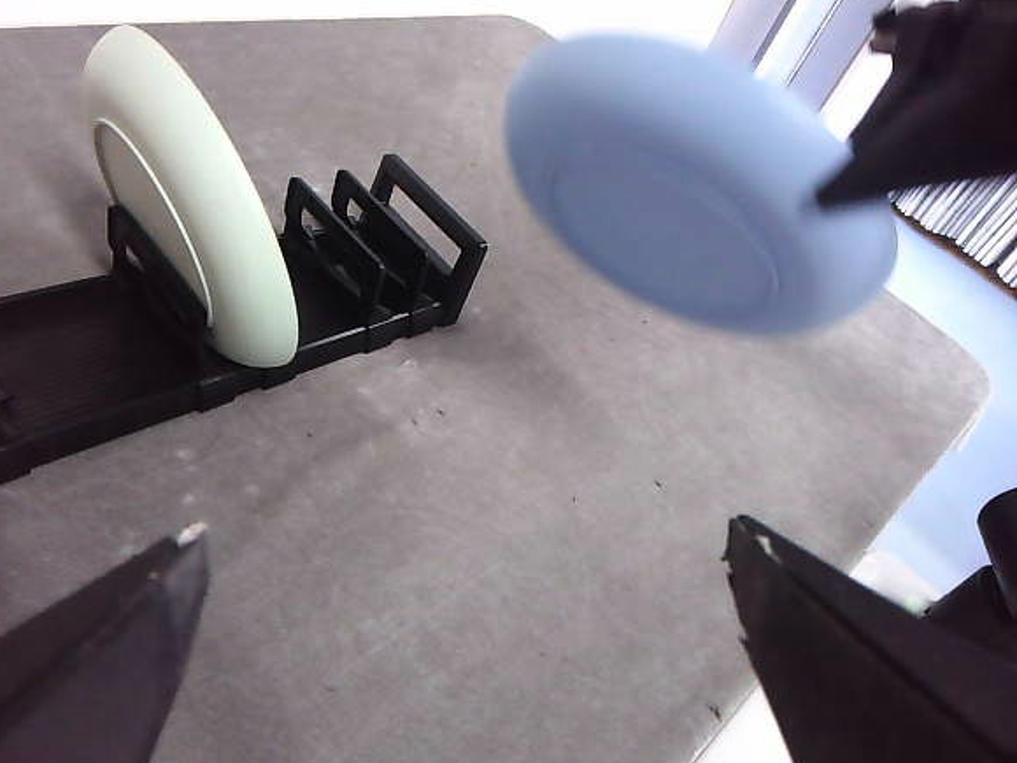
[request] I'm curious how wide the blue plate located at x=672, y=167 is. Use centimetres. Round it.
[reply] 20 cm
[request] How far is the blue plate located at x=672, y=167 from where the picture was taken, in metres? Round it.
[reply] 0.36 m
